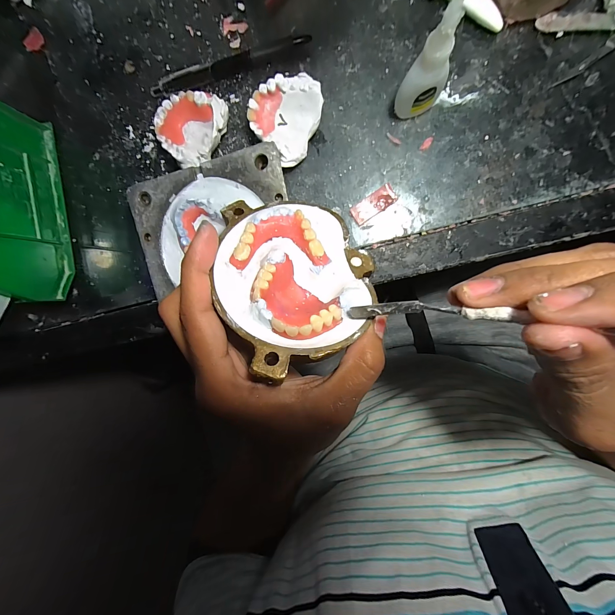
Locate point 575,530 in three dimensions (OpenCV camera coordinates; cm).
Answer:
(17.6, 14.6, 18.3)

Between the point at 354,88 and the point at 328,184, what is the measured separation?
0.265ft

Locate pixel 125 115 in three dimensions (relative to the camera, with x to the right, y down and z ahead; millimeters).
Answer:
(-170, -179, 259)

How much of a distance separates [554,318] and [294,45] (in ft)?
0.926

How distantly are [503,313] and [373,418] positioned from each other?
21.9 centimetres

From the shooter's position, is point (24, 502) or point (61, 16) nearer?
point (61, 16)

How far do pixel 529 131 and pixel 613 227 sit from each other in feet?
0.339

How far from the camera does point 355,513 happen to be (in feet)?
0.761

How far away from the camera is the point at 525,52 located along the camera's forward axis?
21.7 centimetres

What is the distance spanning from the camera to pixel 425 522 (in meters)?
0.215

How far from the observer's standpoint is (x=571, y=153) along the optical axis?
0.221 metres

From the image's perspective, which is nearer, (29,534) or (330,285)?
(330,285)

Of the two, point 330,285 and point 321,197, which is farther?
point 321,197

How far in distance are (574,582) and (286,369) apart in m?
0.208

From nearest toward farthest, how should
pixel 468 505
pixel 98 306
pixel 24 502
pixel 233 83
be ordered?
pixel 468 505 → pixel 233 83 → pixel 98 306 → pixel 24 502

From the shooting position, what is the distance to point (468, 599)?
0.167 meters

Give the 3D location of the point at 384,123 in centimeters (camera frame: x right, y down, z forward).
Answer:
(6.6, -15.5, 23.5)

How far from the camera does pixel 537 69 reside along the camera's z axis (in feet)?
0.714

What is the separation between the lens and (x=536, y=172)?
226 mm

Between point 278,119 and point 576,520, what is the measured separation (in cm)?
37.0

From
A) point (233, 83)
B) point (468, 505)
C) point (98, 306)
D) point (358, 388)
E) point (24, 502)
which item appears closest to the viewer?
point (358, 388)

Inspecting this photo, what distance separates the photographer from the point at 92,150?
26.6cm

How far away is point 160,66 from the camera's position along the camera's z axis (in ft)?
0.819
